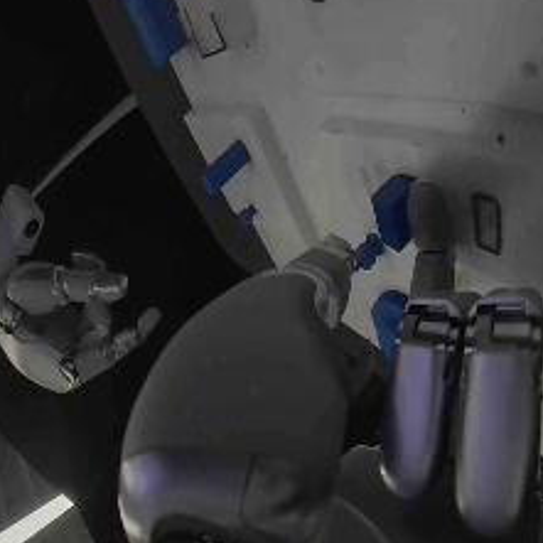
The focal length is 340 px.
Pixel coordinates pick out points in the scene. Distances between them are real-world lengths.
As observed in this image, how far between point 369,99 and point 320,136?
3.6 cm

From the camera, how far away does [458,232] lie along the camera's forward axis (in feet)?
0.388

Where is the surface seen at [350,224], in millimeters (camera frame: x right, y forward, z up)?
(50, 207, 24)

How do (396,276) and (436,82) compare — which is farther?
(396,276)

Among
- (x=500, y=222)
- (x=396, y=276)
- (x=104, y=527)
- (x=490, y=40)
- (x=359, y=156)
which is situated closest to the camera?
(x=490, y=40)

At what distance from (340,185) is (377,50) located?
0.302 feet

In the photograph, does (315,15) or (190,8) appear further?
(190,8)

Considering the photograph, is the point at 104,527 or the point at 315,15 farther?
the point at 104,527

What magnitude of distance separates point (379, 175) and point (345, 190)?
4.8cm

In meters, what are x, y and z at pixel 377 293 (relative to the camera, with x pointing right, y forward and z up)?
(0.076, 0.233, -0.013)

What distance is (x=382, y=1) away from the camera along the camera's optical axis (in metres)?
0.087

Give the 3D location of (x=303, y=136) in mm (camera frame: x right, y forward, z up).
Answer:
(17, 192, 65)

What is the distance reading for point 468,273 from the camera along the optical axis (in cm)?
14.0

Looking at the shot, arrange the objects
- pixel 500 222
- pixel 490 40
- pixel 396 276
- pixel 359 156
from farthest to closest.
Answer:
pixel 396 276 > pixel 359 156 > pixel 500 222 > pixel 490 40

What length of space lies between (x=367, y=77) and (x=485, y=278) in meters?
0.091

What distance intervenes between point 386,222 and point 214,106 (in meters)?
0.195

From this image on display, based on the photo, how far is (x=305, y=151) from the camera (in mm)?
200

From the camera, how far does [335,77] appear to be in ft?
0.416

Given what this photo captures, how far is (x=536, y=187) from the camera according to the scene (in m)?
0.077

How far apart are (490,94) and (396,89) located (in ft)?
0.119

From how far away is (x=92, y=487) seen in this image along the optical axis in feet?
4.631

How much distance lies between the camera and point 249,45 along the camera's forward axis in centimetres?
18.0

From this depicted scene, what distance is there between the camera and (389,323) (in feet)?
0.690
